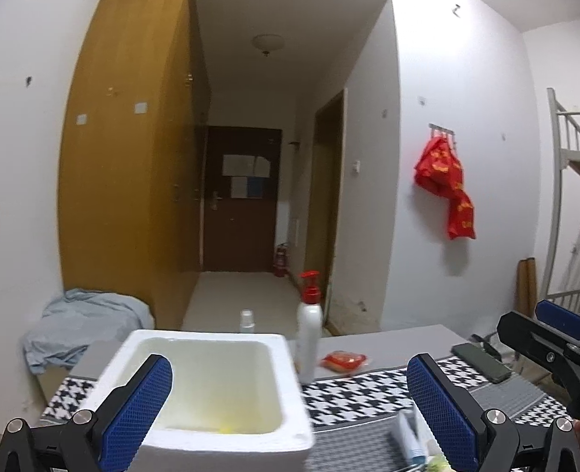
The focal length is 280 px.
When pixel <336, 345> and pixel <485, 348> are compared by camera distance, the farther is pixel <485, 348>.
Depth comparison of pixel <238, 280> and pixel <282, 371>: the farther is pixel <238, 280>.
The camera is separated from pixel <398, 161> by 1.5 m.
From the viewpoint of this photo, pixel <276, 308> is 2.8 m away.
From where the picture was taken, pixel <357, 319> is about 1.8 m away.
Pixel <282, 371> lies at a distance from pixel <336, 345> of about 0.4 m.
